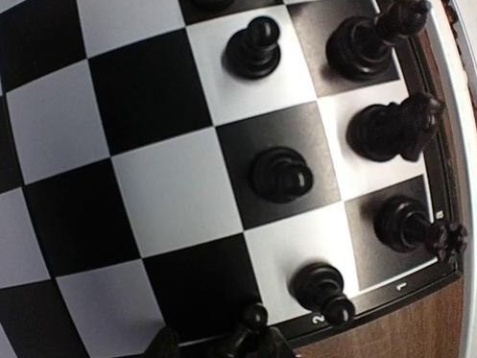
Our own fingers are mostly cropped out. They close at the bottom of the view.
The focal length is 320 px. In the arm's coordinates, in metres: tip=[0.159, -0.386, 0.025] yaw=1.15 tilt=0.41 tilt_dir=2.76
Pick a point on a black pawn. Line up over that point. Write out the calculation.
Black pawn: pixel (252, 43)
Spot straight below the gripper: (220, 343)
Offset right in the image ≈ 0.009 m
Offset up in the image ≈ 0.084 m
Image right, in the arm's axes = (cos(yaw), sin(yaw)) = (cos(1.15), sin(1.15)) = (0.408, 0.913)
Image up, in the arm's axes = (-sin(yaw), cos(yaw)) = (-0.913, 0.408)
Move = offset right × image right + offset up × image up = 0.009 × (0.408, 0.913) + 0.084 × (-0.913, 0.408) = (-0.073, 0.042) m
New position = tip + move = (0.159, -0.386) + (-0.073, 0.042) = (0.086, -0.344) m
Distance to move = √((-0.073)² + 0.042²) = 0.084 m
Lined up already (within 0.02 m)? 0.084 ≥ 0.02, so no
